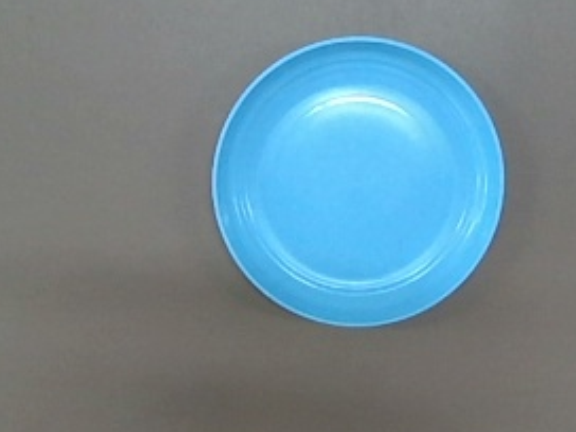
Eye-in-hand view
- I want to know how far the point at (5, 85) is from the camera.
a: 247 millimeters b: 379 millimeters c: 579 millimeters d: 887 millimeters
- c
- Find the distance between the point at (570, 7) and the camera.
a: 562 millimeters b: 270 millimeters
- a
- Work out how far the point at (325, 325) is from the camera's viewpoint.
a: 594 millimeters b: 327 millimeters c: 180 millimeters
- a
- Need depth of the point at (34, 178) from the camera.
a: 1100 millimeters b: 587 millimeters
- b
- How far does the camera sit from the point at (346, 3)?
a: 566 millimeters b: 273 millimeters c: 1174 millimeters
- a
